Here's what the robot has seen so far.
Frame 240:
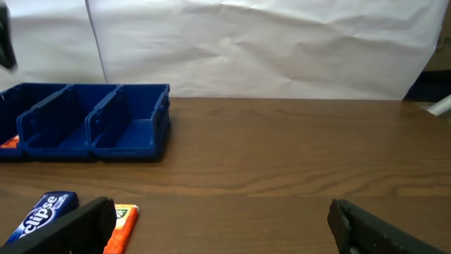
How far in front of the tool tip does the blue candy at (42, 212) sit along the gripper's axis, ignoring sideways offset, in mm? 107
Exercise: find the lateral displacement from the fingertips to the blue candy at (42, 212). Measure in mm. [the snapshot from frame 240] 209 to the left
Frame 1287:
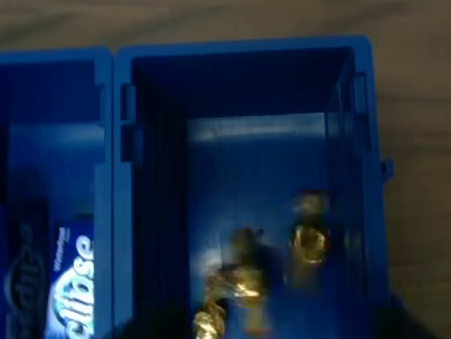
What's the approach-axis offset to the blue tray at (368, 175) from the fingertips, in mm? 58
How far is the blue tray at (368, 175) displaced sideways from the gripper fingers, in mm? 31 to the right
